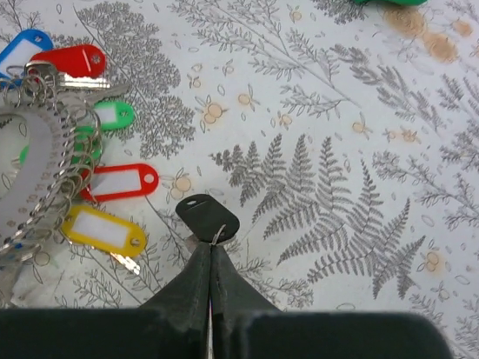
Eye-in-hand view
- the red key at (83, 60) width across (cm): 1.8
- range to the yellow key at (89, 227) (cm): 19.2
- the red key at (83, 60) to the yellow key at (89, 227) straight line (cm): 11.4
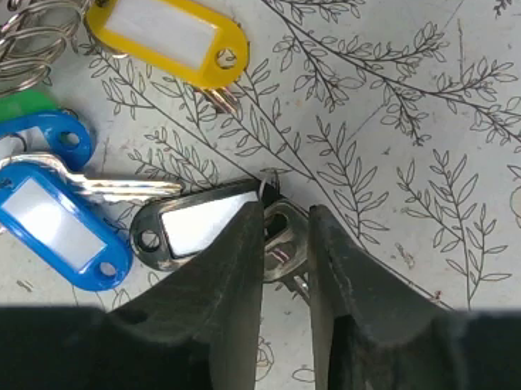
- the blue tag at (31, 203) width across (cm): 2.1
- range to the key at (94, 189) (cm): 16.9
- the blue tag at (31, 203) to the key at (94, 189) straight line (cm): 1.8
